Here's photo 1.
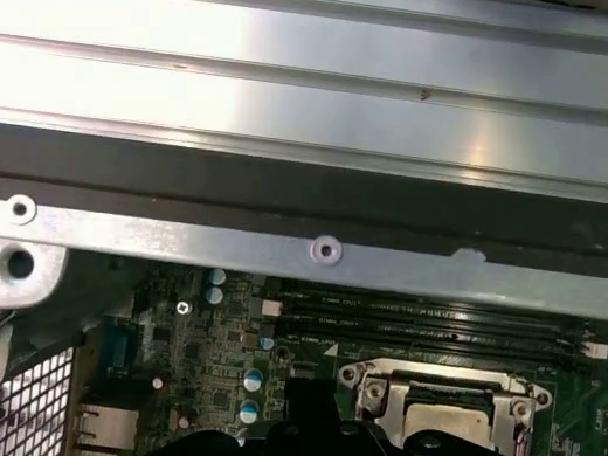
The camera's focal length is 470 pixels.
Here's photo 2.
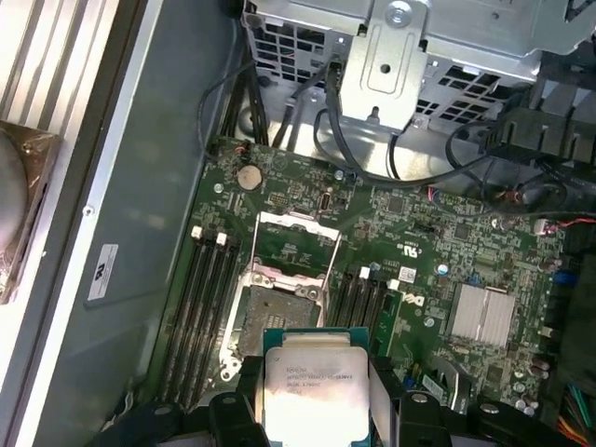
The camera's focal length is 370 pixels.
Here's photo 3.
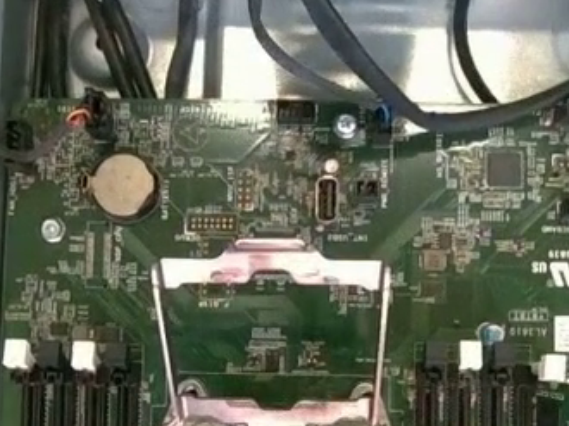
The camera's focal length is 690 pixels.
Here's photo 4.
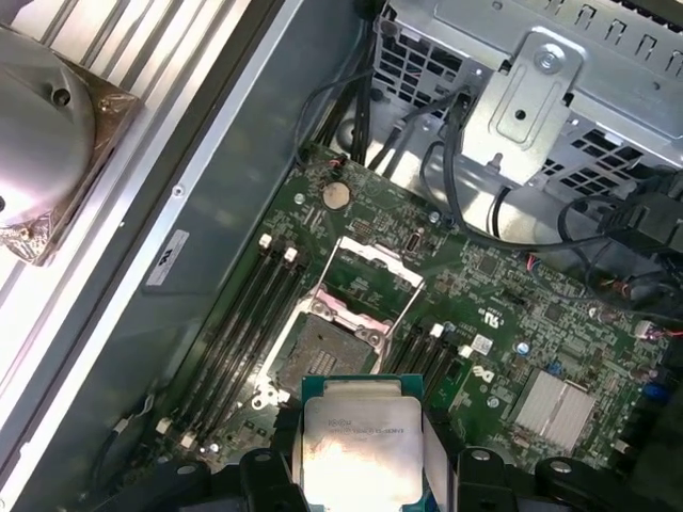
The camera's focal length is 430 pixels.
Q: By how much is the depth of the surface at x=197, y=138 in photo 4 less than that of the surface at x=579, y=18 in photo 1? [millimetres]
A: 90 millimetres.
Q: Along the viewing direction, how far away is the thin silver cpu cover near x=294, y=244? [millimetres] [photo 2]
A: 304 millimetres.
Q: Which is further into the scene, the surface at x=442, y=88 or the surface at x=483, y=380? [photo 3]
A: The surface at x=442, y=88.
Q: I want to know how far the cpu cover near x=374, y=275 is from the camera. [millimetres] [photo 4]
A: 312 millimetres.
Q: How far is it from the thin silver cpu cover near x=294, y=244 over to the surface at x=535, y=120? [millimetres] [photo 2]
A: 188 millimetres.
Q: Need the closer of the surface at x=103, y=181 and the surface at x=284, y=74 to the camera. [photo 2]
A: The surface at x=103, y=181.
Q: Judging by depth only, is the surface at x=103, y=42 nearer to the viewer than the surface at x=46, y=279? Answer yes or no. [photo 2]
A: No.
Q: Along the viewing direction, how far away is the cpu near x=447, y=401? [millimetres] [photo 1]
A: 221 millimetres.
